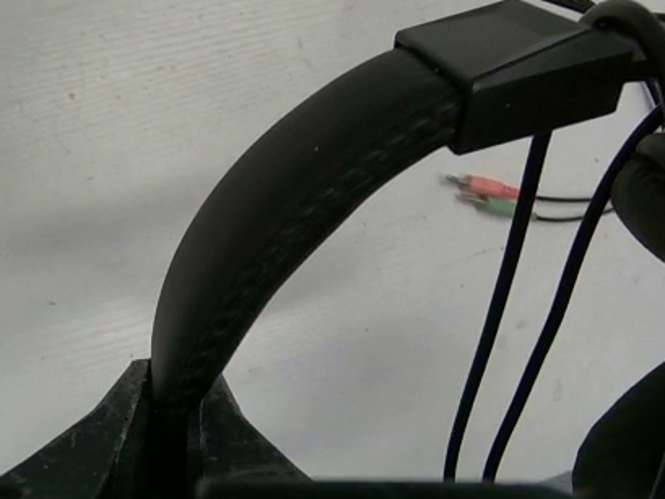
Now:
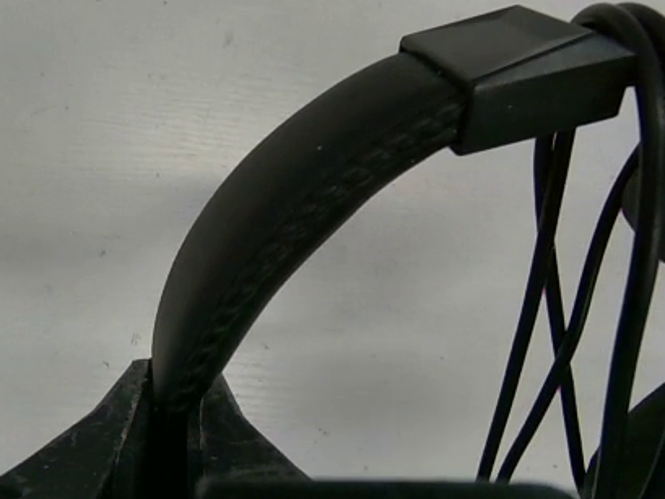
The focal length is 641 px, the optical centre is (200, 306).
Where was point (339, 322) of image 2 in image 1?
[115, 254]
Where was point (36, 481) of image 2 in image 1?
on the gripper
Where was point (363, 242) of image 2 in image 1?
[108, 166]
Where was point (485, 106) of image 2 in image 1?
on the gripper
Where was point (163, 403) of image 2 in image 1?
on the gripper
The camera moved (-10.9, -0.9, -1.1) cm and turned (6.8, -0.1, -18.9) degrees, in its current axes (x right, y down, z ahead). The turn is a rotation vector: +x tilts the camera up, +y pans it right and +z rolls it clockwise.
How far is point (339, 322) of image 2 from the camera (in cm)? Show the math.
Match in image 1: (115, 254)
Lens distortion: small
With the camera's turn undone = (115, 254) rotated by (-6.8, 0.1, 18.9) degrees = (125, 304)
Disparity in x = 125 - 339 = -214 px
Pixels from centre = 125 - 200 = -75 px
Depth = (focal length * move right - pixels from centre * move ahead) / disparity = (641 * (-10.9) - (-75) * (-1.1)) / (-214) = (-6986.9 - 82.5) / (-214) = -7069.4 / (-214) = 33.0 cm
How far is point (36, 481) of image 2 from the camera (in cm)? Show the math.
Match in image 1: it moves with the camera, so can't triangulate
Depth by eye ≈ 7.9 cm
